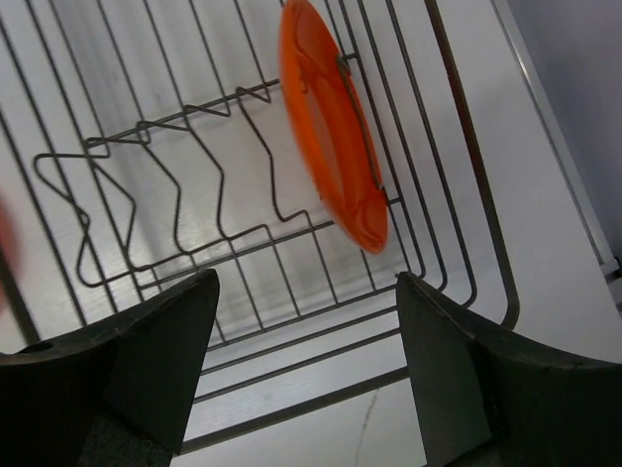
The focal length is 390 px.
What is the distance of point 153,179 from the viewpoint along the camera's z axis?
302 mm

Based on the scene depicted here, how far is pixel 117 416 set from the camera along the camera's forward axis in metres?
0.078

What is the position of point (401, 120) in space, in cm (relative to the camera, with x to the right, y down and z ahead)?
(7.1, -8.8, 30.0)

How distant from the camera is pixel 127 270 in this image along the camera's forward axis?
1.011 feet

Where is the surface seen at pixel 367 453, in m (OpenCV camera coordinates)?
(0.049, 0.187, 0.329)

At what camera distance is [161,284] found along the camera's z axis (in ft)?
1.017

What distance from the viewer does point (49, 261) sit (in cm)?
30.6

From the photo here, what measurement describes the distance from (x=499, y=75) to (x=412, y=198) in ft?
0.391

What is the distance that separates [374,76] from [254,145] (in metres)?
0.107

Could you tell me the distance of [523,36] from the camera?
0.310 meters

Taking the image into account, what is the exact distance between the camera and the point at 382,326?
12.52 inches

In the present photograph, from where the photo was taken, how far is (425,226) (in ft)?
1.013

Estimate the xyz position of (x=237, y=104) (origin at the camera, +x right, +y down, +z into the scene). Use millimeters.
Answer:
(-56, -99, 298)

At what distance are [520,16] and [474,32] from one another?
0.046 m

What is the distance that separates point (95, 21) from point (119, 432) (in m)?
0.313

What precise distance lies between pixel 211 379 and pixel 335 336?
0.107 meters

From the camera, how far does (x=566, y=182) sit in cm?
31.1

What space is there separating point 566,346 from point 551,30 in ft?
0.847
